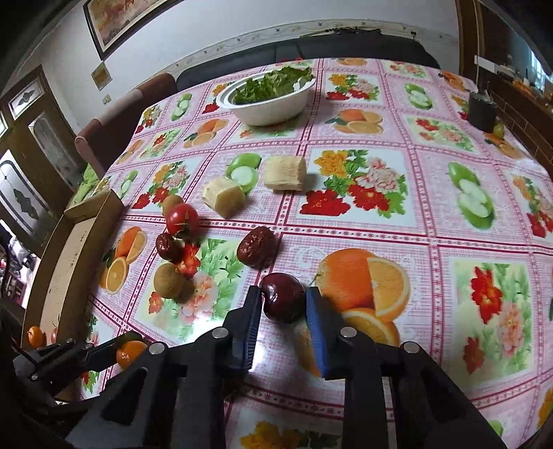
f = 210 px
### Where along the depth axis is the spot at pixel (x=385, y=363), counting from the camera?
Its depth is about 0.064 m.

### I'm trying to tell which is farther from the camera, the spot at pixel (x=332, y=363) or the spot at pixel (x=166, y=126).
The spot at pixel (x=166, y=126) is deeper.

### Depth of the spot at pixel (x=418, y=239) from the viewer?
Looks like 0.135 m.

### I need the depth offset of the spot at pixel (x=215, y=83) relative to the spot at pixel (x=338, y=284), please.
It's 0.236 m deeper.

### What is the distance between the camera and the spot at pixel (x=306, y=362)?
Roughly 0.109 m.

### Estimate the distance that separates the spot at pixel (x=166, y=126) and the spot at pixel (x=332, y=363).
It's about 0.512 m.

